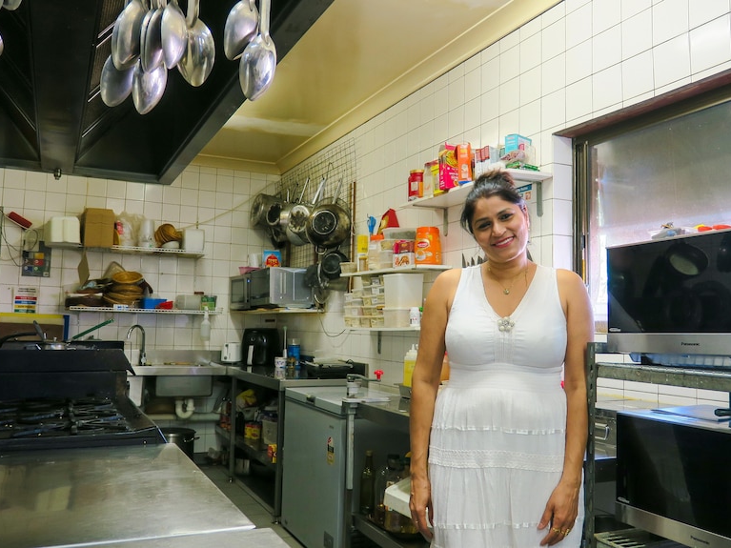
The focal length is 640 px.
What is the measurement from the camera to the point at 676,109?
7.77ft

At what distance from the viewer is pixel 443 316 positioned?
1.77 metres

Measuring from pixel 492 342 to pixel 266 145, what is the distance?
167 inches

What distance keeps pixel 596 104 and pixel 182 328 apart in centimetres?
416

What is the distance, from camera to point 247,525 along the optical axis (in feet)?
2.99

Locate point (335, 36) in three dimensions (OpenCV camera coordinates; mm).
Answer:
(-165, -1284, 3485)

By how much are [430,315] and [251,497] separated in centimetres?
325

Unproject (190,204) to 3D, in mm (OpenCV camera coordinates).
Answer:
(-1584, -628, 5822)

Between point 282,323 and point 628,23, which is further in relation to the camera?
point 282,323

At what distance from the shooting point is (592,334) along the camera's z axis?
166cm

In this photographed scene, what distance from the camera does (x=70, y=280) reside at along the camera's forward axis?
5.31 m

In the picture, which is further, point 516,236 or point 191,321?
point 191,321

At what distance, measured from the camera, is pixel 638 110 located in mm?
2457

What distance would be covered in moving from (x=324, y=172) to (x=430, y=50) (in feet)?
5.46

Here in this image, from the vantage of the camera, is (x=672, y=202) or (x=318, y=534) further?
(x=318, y=534)

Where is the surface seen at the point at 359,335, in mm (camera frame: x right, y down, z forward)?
(-39, 420, 4367)

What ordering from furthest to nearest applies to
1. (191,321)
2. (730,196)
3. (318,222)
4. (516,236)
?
(191,321), (318,222), (730,196), (516,236)

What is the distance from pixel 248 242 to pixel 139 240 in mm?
1026

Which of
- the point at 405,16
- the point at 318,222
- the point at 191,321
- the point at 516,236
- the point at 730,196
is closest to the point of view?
the point at 516,236

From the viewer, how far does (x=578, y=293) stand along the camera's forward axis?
167 cm

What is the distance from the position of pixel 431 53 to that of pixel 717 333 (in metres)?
2.54

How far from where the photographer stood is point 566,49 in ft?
8.94

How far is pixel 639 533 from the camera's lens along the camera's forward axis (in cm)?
150
